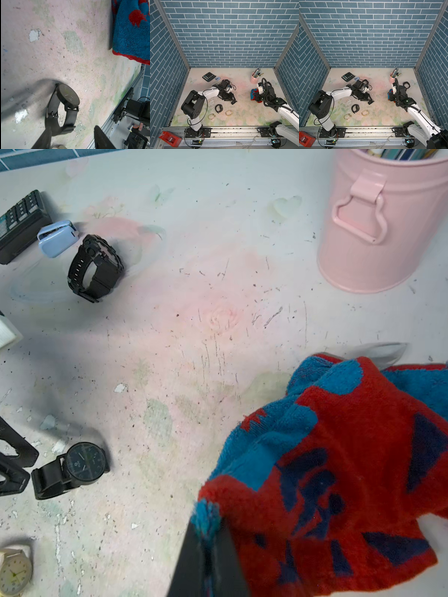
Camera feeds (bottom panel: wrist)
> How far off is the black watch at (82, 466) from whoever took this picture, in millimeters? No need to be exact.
232
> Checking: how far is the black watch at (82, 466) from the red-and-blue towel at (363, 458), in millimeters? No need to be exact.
240
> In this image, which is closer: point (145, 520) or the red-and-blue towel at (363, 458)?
red-and-blue towel at (363, 458)
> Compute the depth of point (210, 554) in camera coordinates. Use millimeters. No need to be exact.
73
